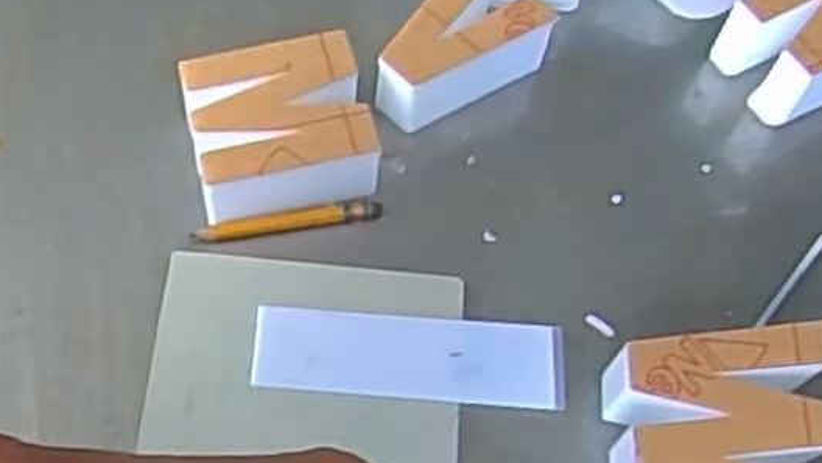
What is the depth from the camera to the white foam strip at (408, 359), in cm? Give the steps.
Opposite edges: (252, 347), (562, 371)
Physical size across the view ~ 14.0 cm
Size in the image = sqrt((562 - 252)**2 + (371 - 347)**2) = 311 px
Focal length ~ 1100 px
Depth = focal length * physical size / size in the image = 1100 * 14.0 / 311 = 49.5 cm
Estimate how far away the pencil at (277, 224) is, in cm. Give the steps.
Opposite edges: (194, 237), (382, 207)
Physical size across the view ~ 9.2 cm
Size in the image = sqrt((382 - 194)**2 + (237 - 207)**2) = 190 px
Depth = focal length * physical size / size in the image = 1100 * 9.2 / 190 = 53.3 cm
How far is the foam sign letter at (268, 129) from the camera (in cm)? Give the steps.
Opposite edges: (193, 152), (373, 117)
Physical size across the view ~ 8.9 cm
Size in the image = sqrt((373 - 193)**2 + (152 - 117)**2) = 183 px
Depth = focal length * physical size / size in the image = 1100 * 8.9 / 183 = 53.5 cm
